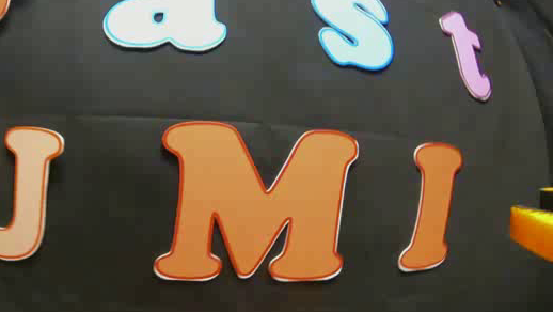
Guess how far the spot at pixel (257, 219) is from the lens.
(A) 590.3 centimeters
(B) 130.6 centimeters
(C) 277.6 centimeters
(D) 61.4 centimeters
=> D
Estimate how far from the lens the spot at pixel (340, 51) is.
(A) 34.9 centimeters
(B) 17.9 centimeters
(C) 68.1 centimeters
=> C
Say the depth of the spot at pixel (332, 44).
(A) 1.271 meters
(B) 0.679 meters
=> B
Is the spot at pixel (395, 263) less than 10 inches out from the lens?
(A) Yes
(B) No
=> B
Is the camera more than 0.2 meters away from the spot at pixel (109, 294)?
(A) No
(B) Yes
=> B
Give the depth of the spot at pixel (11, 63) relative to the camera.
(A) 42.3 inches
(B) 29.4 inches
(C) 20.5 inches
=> C
